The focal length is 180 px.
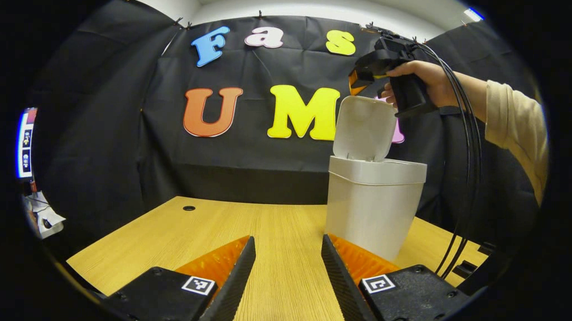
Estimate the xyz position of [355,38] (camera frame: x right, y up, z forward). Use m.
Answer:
(0.423, 0.872, 0.805)

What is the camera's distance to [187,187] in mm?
711

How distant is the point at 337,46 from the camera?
79.3 centimetres

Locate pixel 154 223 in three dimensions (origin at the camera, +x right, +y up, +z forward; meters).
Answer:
(-0.418, -0.219, 0.417)

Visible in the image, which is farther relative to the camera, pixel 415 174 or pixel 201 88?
pixel 201 88

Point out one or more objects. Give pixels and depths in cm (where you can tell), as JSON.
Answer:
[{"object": "white plastic desktop garbage bin", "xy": [373, 206], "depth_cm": 27.0}, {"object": "cream sleeve", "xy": [515, 127]}, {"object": "light wooden tabletop", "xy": [158, 239], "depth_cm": 34.0}]

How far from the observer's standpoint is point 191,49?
730 mm

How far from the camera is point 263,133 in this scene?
0.752 meters

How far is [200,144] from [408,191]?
766 mm

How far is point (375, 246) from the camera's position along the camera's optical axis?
284 mm

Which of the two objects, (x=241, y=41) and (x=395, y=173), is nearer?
(x=395, y=173)

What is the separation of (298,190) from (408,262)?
0.541 meters

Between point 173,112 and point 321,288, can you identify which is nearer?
point 321,288

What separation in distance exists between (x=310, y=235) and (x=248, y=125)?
55.3 centimetres

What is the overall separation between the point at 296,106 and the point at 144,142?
2.522ft

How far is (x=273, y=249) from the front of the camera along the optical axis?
0.393 m

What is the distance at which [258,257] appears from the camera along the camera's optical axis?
0.353 meters

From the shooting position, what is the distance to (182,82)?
2.371 ft
